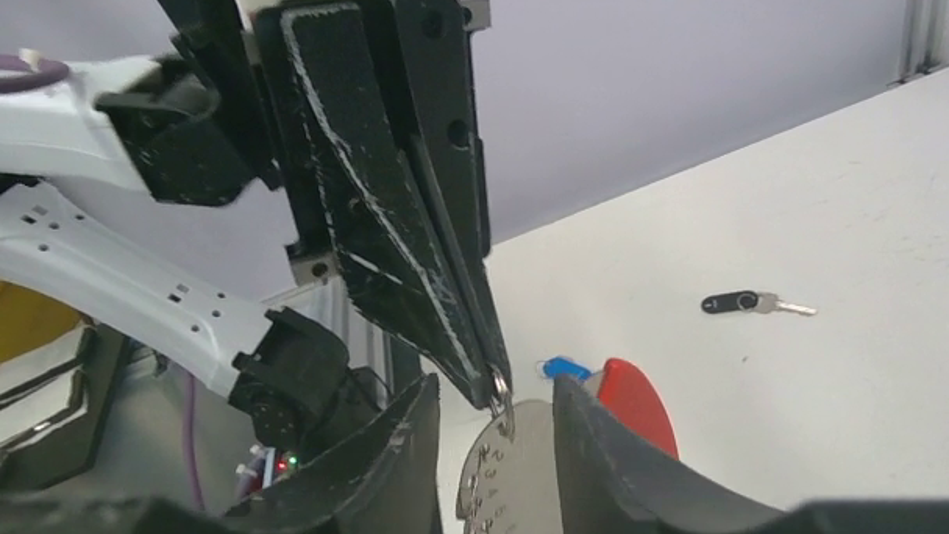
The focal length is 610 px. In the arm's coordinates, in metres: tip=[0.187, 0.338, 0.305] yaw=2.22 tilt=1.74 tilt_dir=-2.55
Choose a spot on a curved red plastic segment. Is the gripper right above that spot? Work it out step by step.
Curved red plastic segment: at (622, 397)
Going straight down, the gripper lands at: (538, 477)
Gap right in the picture ≈ 0.028 m
Gap up in the picture ≈ 0.020 m
Picture right, in the arm's axes = (cos(yaw), sin(yaw)) = (cos(2.22), sin(2.22)) = (-0.605, 0.797)
Picture up, in the arm's axes = (-sin(yaw), cos(yaw)) = (-0.797, -0.605)
Move = gap right × picture right + gap up × picture up = 0.028 × (-0.605, 0.797) + 0.020 × (-0.797, -0.605) = (-0.033, 0.010) m
Goal = tip + move = (0.187, 0.338) + (-0.033, 0.010) = (0.154, 0.348) m
Length of the move = √((-0.033)² + 0.010²) = 0.034 m
Lined up (within 0.02 m)? 0.034 ≥ 0.02, so no
